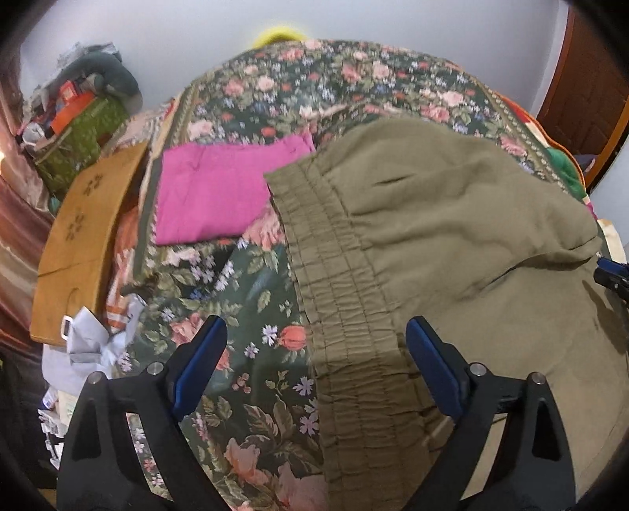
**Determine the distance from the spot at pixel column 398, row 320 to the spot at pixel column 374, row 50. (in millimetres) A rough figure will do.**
approx 621 mm

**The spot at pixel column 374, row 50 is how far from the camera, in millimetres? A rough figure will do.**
Approximately 425 mm.

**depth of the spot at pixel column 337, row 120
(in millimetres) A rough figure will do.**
I'd estimate 327 mm.

